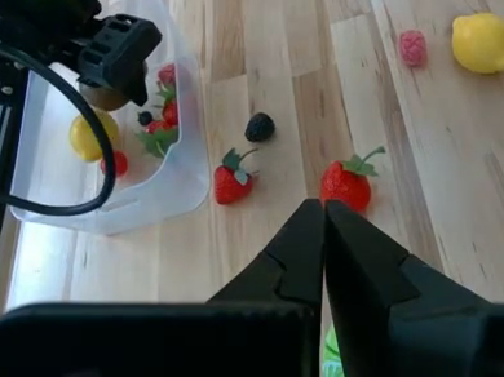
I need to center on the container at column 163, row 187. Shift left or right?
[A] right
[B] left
B
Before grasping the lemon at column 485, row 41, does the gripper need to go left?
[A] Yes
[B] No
B
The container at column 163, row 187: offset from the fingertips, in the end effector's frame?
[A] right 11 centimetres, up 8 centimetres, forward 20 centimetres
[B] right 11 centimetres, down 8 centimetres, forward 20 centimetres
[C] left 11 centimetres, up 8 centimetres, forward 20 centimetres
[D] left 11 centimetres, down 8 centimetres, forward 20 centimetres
D
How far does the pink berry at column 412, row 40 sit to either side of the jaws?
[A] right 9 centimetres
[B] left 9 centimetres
A
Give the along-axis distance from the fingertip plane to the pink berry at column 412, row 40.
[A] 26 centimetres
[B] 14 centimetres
A
